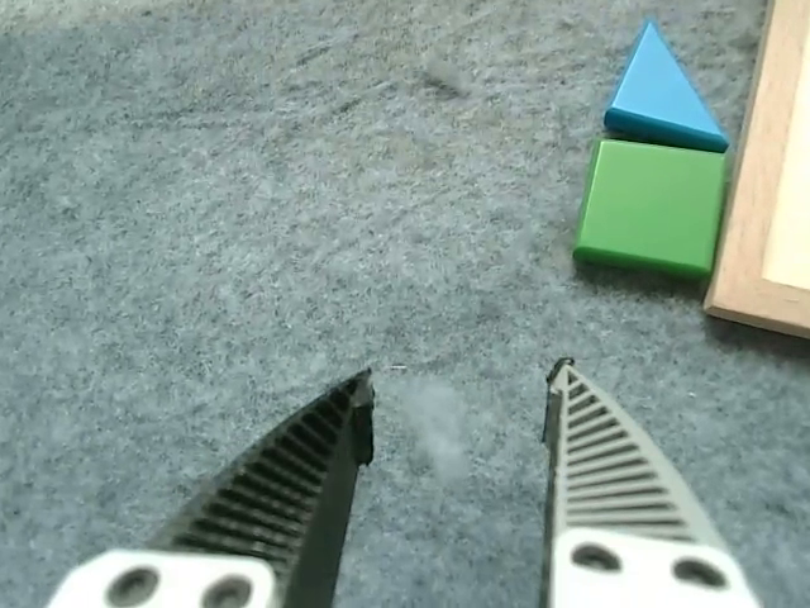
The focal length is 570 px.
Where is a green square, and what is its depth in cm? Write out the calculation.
Location: (653, 196)
Edges: (641, 267), (660, 146)
Apparent span = √((660 - 641)² + (267 - 146)²) = 122 px
Physical span ≈ 3.5 cm
Depth = focal length · physical span / apparent span = 570 · 3.5 / 122 = 16.4 cm
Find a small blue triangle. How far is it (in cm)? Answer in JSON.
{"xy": [656, 107], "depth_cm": 16.2}
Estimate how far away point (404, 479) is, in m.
0.16
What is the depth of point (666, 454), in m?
0.15
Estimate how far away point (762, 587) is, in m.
0.14
